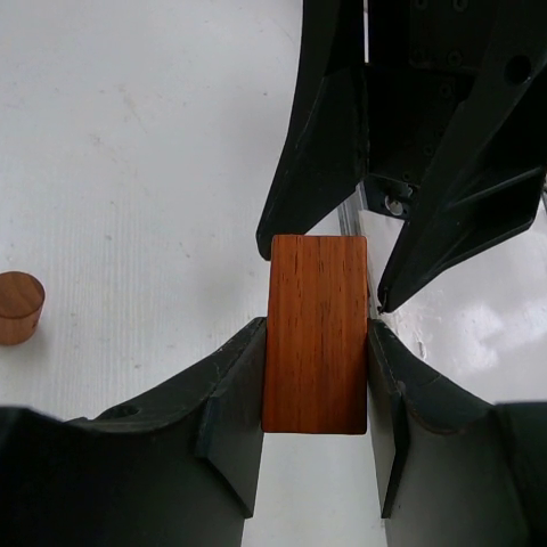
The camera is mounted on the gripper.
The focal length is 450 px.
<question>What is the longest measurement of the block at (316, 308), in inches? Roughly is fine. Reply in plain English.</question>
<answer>The physical length of the block at (316, 308) comes to roughly 2 in.</answer>
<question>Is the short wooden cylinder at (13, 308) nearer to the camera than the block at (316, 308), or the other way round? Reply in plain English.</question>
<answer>When the block at (316, 308) and the short wooden cylinder at (13, 308) are compared by distance to the camera, the closer is the block.</answer>
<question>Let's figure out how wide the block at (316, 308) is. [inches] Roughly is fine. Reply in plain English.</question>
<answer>In reality, the block at (316, 308) is 1 in wide.</answer>
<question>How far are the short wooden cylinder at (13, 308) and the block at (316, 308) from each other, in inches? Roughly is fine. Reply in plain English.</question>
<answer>Measured in 3D, the distance from the short wooden cylinder at (13, 308) to the block at (316, 308) is 8 in.</answer>
